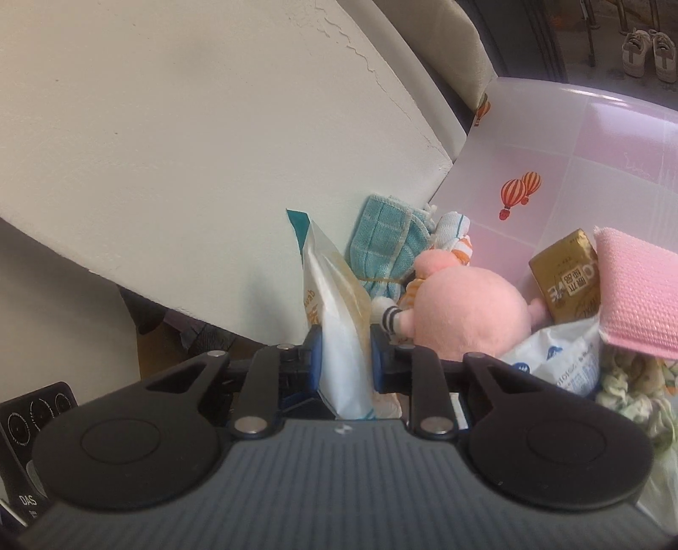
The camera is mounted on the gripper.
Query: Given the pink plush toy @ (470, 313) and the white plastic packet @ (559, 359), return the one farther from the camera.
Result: pink plush toy
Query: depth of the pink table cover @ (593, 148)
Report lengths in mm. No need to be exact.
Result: 226
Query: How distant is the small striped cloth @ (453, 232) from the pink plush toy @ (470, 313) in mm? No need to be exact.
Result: 103
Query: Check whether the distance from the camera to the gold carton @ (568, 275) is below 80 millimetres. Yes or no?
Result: No
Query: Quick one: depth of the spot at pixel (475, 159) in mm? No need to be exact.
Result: 330
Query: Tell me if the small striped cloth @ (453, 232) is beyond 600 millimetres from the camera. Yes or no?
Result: No
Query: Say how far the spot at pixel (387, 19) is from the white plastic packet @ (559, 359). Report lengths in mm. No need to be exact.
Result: 319
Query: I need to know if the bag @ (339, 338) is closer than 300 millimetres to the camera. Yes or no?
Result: Yes
